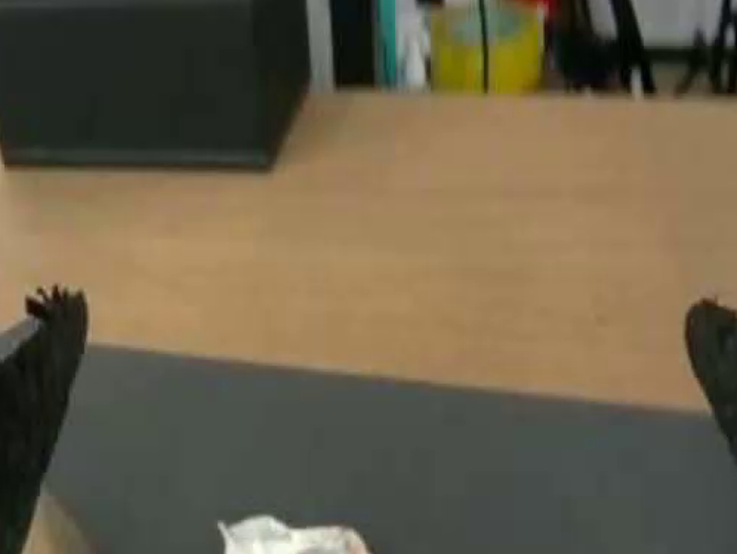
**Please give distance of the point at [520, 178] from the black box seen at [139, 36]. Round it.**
24 centimetres

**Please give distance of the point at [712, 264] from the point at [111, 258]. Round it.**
33 centimetres

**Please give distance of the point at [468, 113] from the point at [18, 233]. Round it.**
30 centimetres

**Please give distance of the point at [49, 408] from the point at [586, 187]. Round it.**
38 centimetres

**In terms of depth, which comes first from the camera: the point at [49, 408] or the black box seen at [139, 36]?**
the point at [49, 408]

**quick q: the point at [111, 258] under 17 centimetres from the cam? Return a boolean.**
false

